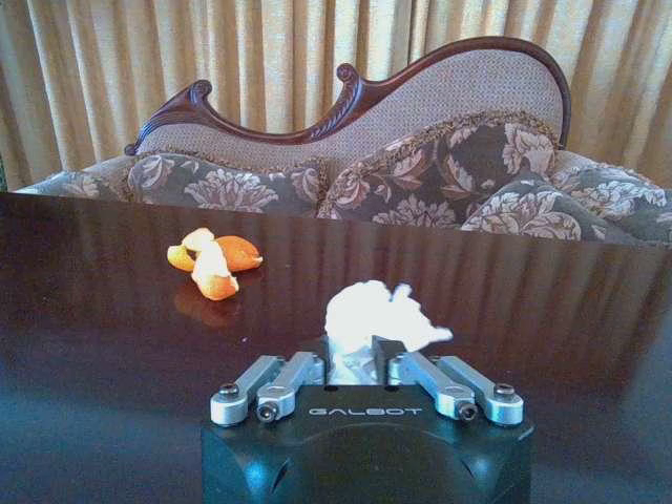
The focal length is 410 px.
The camera sees the point at (548, 360) at a depth of 10.2 inches.
The camera sees the point at (105, 350) at a depth of 9.9 inches.
The camera sees the point at (153, 180) at a depth of 55.8 inches.
